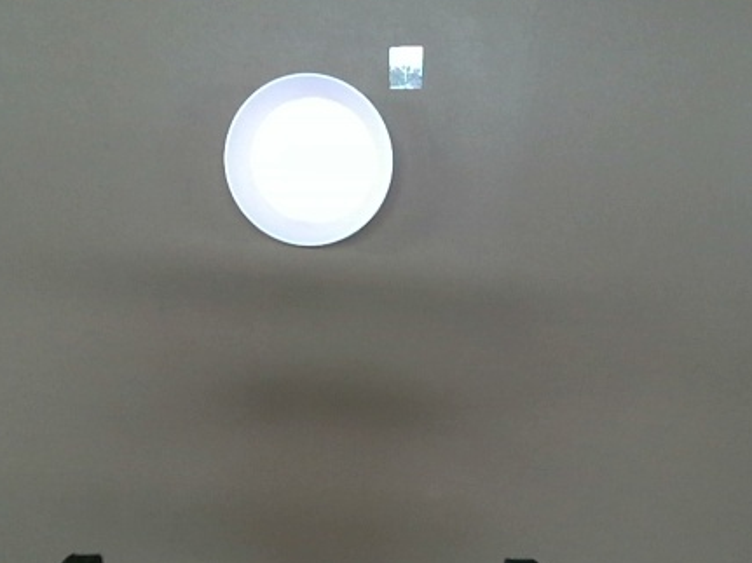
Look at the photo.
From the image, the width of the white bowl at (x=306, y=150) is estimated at 5 inches.
